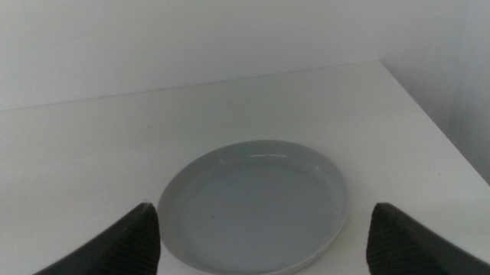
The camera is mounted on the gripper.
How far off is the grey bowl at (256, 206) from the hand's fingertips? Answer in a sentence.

From the end effector fingertips to the grey bowl at (256, 206) it is 22.6 centimeters.

